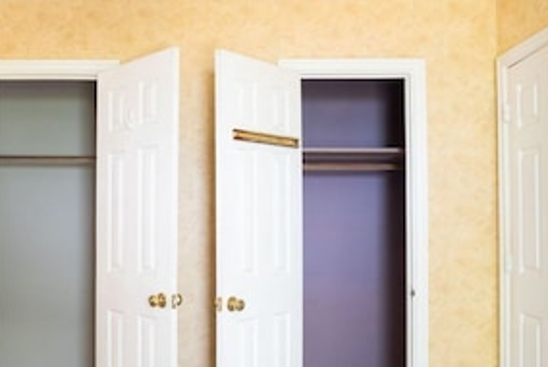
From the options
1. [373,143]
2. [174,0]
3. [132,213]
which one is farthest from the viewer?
[373,143]

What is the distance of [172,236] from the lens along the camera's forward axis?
2484mm

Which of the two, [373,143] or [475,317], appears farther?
[373,143]

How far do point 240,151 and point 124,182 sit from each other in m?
0.60

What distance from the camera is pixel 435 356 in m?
3.03

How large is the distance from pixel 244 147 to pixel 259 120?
0.18m

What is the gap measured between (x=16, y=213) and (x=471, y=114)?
2861 mm

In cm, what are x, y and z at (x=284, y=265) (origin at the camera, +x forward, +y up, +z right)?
(283, -43, 4)

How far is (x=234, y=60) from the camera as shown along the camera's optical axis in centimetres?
268

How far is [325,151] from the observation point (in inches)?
137

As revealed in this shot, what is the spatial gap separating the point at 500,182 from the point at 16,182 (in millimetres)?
2955

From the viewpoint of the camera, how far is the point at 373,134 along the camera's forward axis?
4.03m

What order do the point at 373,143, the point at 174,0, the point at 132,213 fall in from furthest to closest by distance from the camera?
the point at 373,143 → the point at 174,0 → the point at 132,213

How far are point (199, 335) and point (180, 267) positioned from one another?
38 cm

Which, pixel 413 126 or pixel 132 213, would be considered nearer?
pixel 132 213

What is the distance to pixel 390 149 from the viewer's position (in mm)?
3496

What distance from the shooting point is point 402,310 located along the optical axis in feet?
12.8

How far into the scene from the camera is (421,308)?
304cm

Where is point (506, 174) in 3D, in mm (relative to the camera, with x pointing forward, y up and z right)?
(3092, 22, 1174)

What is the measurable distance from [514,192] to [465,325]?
0.73m

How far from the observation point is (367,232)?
12.9ft

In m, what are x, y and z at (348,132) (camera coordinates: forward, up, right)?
(4.02, 0.33, 0.49)
